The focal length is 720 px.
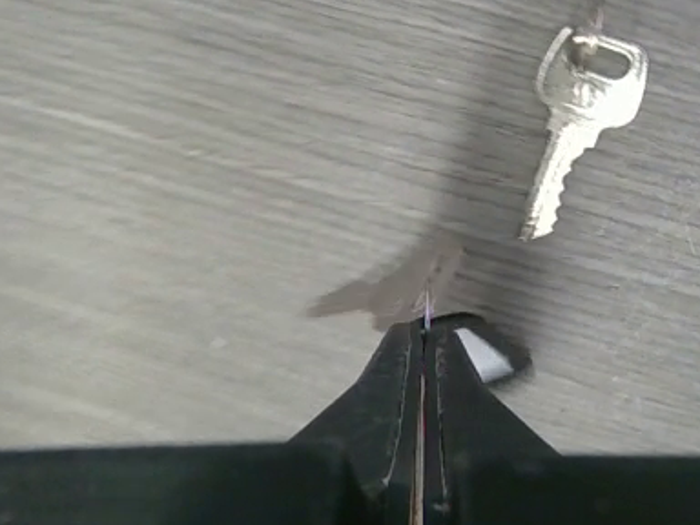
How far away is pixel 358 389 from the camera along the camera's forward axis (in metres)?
0.106

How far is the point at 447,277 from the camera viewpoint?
18.3cm

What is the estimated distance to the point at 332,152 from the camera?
182 mm

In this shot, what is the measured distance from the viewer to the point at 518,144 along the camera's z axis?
17.1cm

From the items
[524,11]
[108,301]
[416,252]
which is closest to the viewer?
[524,11]

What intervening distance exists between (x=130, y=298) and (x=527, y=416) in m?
0.114

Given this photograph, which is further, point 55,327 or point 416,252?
point 55,327

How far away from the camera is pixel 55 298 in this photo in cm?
21.2

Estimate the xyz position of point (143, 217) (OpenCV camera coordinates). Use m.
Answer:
(-0.055, -0.012, 0.199)

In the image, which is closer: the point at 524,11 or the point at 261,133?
the point at 524,11

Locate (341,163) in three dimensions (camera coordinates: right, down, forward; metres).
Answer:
(-0.002, -0.025, 0.182)

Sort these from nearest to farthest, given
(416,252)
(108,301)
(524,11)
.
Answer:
(524,11) → (416,252) → (108,301)

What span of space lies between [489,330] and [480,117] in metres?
0.054

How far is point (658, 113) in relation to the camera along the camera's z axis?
0.161 metres

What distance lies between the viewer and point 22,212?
0.207 meters

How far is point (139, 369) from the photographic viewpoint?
211mm

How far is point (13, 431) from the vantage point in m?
0.227

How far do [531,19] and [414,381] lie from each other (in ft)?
0.323

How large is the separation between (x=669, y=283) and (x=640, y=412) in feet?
0.118

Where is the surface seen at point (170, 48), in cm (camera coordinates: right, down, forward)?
(-4.5, -5.4, 18.6)

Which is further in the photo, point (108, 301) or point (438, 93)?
point (108, 301)

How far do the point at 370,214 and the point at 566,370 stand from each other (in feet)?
0.214
